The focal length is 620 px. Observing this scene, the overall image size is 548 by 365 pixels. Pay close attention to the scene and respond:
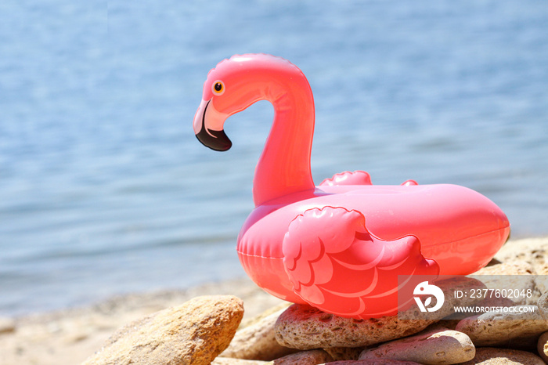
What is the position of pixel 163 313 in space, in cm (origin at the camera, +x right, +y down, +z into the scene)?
(-50, 59, 277)

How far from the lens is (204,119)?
103 inches

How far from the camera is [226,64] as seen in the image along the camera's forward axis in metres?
2.57

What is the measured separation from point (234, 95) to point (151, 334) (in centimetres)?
104

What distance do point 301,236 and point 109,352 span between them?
1.11m

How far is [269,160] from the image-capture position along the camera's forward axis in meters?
2.67

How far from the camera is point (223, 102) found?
2.58m

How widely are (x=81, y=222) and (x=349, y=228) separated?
19.6 feet

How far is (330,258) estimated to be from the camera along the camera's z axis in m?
2.05

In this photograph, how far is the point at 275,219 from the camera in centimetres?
241

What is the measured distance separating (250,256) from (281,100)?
0.67 metres

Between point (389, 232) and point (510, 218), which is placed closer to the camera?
point (389, 232)

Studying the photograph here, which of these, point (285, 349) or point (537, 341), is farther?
point (285, 349)

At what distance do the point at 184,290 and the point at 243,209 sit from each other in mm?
1805

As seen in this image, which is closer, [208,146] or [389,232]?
[389,232]

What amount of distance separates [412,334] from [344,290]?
473 millimetres

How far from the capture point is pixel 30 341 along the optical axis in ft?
15.6

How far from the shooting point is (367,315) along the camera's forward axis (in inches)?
86.6

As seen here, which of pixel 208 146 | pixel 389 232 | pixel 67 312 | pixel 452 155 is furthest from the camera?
pixel 452 155

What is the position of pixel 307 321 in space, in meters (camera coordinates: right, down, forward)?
(0.13, 0.54, 2.43)

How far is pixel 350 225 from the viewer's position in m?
2.06

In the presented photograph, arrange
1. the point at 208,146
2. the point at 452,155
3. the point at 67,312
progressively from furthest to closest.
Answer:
the point at 452,155, the point at 67,312, the point at 208,146

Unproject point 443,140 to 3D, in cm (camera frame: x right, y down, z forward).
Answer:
(256, -63, 938)
